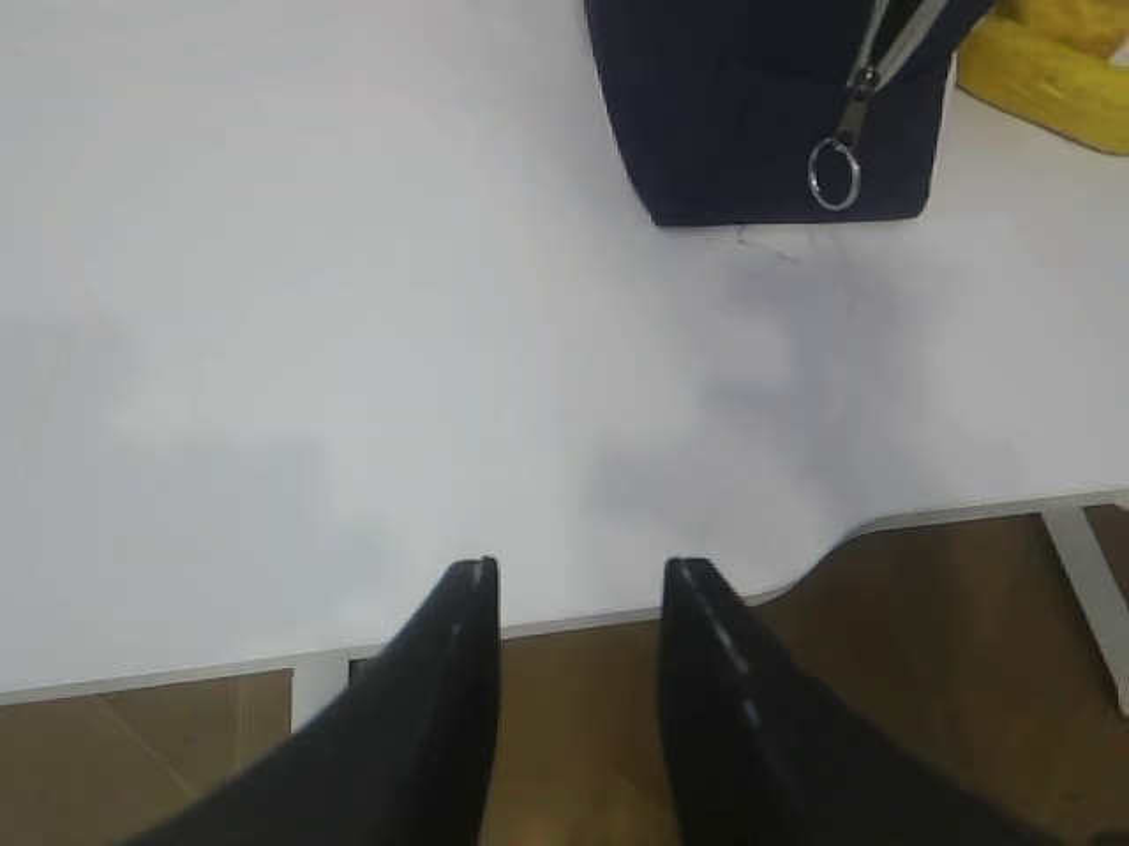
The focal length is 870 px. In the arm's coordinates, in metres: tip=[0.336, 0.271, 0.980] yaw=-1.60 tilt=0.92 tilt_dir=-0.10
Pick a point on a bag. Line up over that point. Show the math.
Bag: pixel (727, 92)
Going straight down, the gripper lands at: (510, 817)
Gap right in the image ≈ 0.073 m
Gap up in the image ≈ 0.260 m
Image right, in the arm's axes = (cos(yaw), sin(yaw)) = (cos(-1.60), sin(-1.60)) = (-0.029, -1.000)
Image up, in the arm's axes = (-sin(yaw), cos(yaw)) = (1.000, -0.029)
Move = gap right × image right + gap up × image up = 0.073 × (-0.029, -1.000) + 0.260 × (1.000, -0.029) = (0.258, -0.081) m
New position = tip + move = (0.336, 0.271) + (0.258, -0.081) = (0.594, 0.190) m
Length of the move = √(0.258² + (-0.081)²) = 0.270 m
Lined up already (within 0.02 m)? 0.270 ≥ 0.02, so no
